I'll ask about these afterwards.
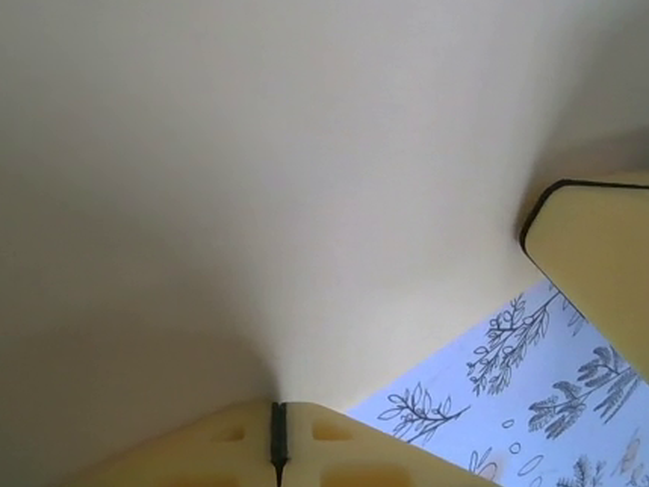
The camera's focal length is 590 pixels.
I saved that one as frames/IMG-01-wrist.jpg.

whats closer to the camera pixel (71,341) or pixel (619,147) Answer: pixel (71,341)
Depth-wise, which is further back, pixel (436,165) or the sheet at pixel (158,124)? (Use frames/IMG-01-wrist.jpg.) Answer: pixel (436,165)
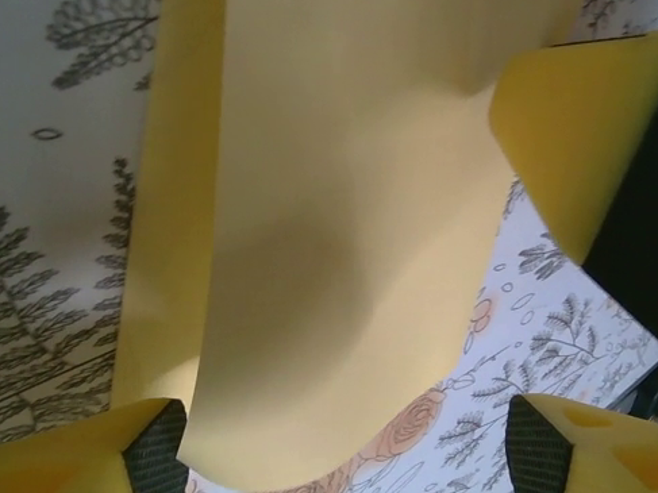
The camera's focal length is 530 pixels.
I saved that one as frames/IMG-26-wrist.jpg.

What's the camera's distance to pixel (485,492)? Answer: 245 millimetres
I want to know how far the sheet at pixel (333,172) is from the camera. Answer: 97 millimetres
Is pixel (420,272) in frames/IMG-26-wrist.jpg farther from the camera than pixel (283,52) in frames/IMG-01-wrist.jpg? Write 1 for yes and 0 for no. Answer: 1
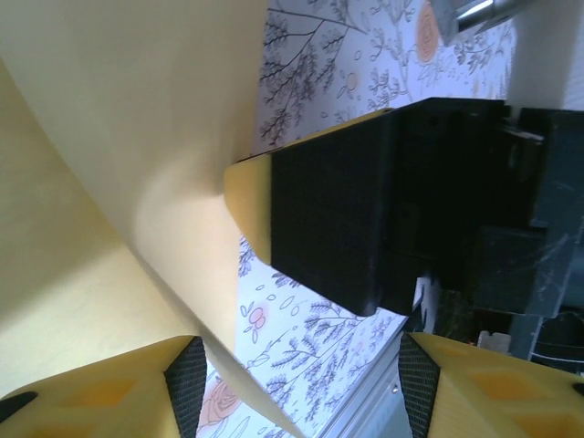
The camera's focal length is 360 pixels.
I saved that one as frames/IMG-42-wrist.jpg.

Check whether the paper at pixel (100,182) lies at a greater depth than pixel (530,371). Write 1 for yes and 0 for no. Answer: 1
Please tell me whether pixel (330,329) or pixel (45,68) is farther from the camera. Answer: pixel (330,329)
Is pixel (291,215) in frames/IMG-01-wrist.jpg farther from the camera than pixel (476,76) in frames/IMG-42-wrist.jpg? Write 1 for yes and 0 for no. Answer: 0
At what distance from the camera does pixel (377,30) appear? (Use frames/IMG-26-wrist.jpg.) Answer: 89 millimetres
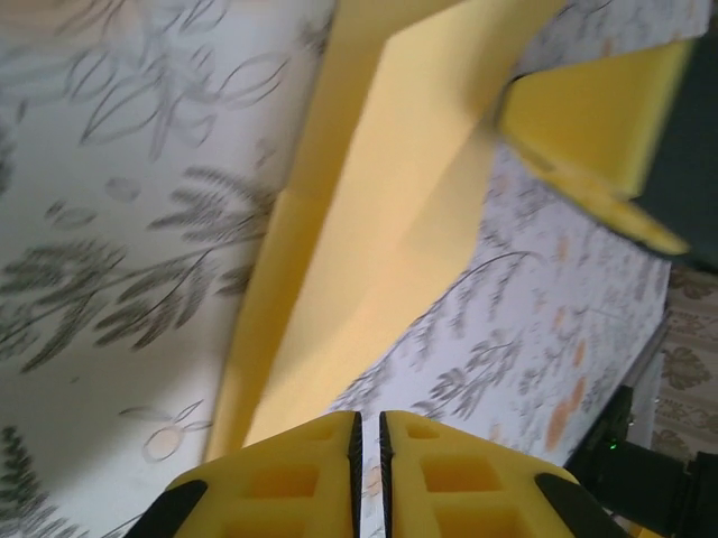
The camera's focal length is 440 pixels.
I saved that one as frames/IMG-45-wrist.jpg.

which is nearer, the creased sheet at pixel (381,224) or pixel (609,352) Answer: the creased sheet at pixel (381,224)
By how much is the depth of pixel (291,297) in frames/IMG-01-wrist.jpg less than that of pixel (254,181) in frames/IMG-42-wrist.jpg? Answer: 20 millimetres
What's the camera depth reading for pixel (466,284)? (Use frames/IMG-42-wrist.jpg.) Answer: 83 millimetres
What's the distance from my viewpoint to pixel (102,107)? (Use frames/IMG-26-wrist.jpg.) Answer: 72 millimetres
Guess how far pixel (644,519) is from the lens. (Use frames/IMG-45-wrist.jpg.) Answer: 343 millimetres
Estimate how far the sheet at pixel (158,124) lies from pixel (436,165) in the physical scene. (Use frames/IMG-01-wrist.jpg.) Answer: 51 millimetres
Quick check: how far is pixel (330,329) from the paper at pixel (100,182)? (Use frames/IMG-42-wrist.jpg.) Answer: 181 millimetres
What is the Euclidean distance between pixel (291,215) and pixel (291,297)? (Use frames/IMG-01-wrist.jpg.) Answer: 13 millimetres
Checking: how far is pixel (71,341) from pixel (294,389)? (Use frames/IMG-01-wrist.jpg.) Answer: 40 millimetres
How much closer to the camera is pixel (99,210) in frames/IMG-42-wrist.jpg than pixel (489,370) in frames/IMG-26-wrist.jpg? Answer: 77 millimetres
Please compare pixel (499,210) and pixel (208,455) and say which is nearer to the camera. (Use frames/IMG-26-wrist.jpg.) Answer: pixel (208,455)
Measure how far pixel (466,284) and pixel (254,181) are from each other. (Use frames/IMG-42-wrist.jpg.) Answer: 65 millimetres
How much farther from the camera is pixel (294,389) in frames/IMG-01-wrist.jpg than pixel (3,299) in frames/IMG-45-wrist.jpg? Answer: 23 millimetres
